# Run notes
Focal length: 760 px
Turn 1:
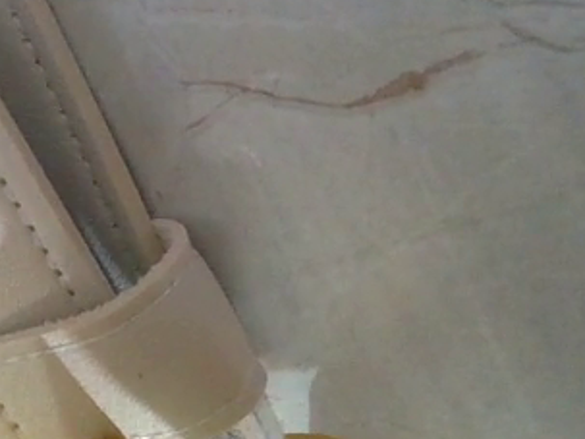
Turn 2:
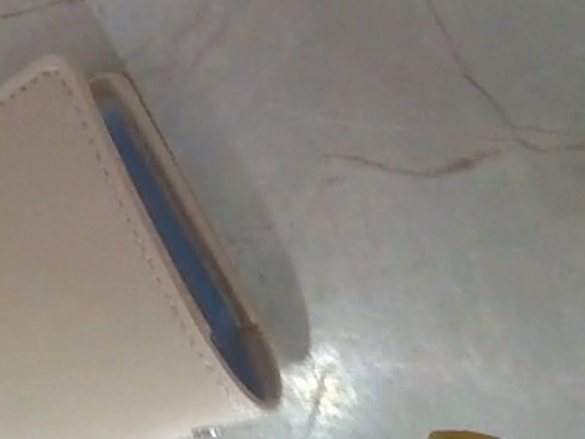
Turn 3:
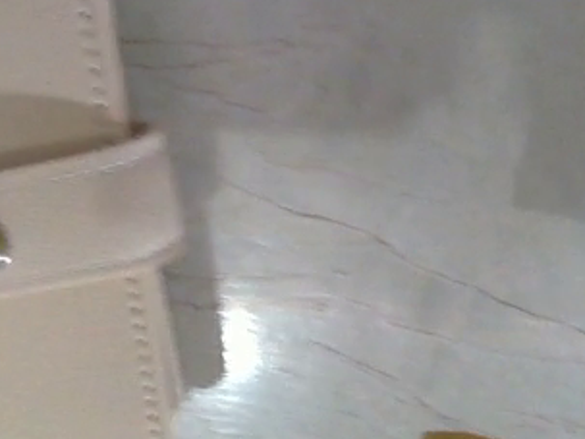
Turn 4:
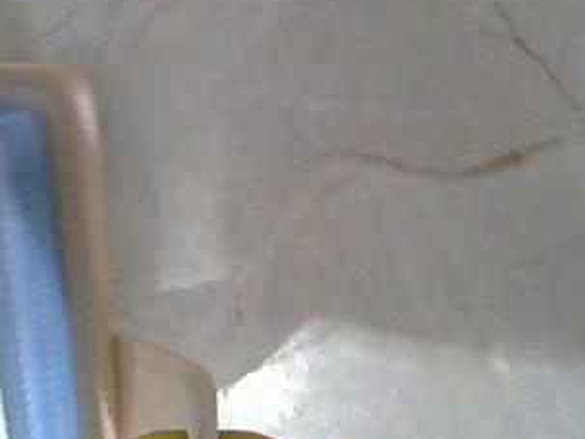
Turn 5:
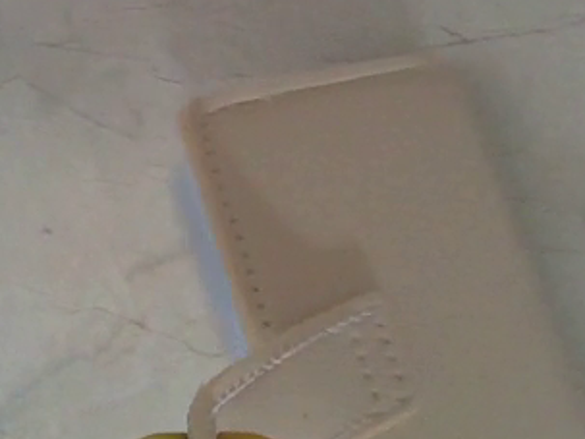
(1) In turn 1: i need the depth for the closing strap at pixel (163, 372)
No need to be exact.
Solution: Around 8 centimeters
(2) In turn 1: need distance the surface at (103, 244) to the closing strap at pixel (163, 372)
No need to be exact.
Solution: Around 2 centimeters
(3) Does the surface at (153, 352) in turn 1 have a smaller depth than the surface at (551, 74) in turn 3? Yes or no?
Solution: Yes
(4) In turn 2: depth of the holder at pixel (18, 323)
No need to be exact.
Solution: Around 14 centimeters
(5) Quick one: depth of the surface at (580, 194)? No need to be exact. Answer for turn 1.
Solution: Around 7 centimeters
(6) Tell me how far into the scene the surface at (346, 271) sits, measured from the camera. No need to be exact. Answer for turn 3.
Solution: Around 14 centimeters
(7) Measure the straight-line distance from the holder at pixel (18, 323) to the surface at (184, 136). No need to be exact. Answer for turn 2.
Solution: Around 5 centimeters
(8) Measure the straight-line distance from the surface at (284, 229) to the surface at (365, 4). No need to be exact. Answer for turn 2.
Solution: Around 4 centimeters
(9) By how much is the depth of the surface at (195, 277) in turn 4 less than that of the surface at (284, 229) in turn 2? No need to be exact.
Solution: 3 centimeters
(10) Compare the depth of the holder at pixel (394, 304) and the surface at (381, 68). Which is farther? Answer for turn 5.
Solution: The surface at (381, 68)
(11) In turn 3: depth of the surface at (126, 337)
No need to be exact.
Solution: Around 13 centimeters
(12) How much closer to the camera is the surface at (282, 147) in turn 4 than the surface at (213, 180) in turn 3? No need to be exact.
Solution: 3 centimeters
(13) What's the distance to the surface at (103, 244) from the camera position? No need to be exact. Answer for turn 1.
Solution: Around 9 centimeters
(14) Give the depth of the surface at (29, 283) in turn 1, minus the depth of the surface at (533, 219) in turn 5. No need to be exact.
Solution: -10 centimeters
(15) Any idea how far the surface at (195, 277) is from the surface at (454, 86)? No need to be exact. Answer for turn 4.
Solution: Around 5 centimeters
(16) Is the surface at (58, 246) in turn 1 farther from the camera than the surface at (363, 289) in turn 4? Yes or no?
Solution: No
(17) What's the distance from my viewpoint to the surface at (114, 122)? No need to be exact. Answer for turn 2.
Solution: Around 15 centimeters
